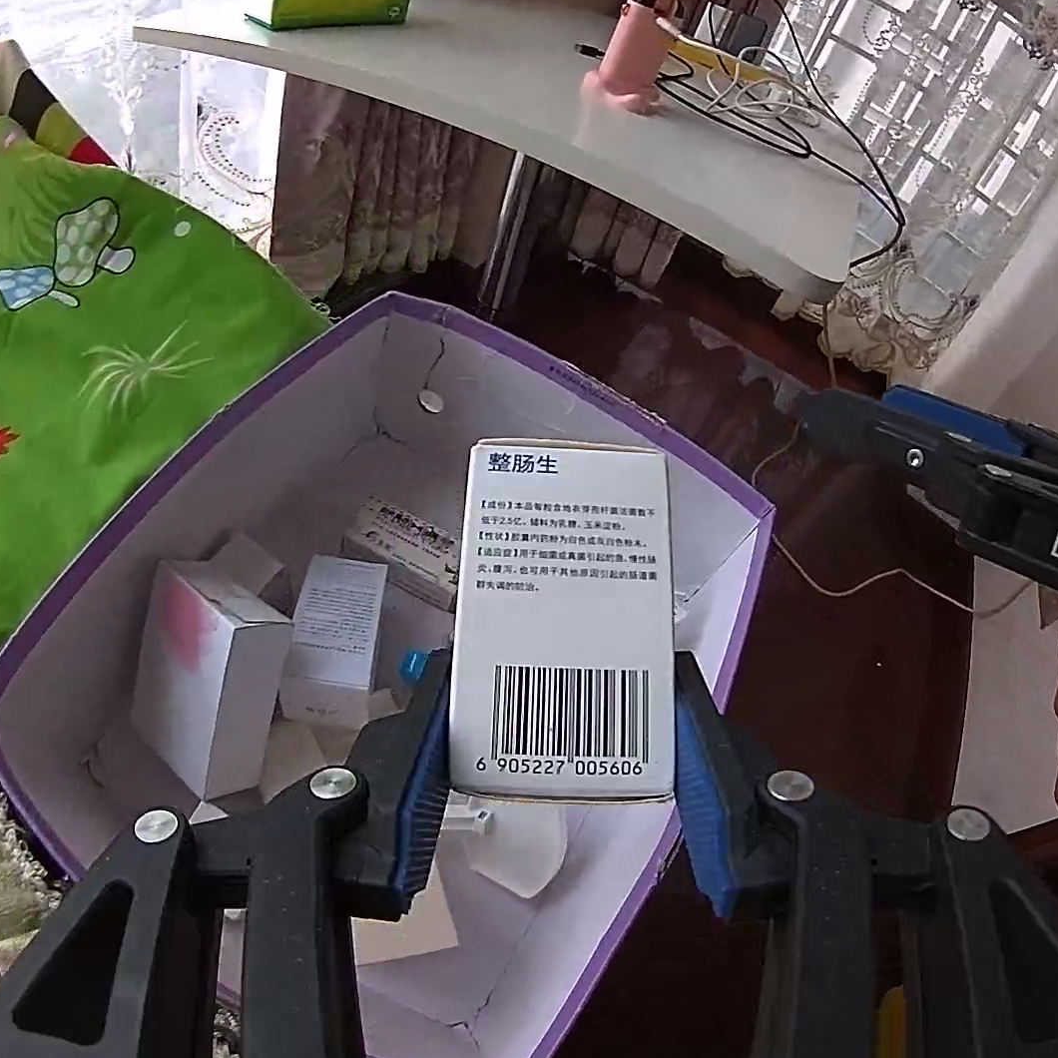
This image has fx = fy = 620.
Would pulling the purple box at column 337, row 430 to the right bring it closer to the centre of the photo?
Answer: yes
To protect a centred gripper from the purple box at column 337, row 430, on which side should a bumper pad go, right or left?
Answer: left
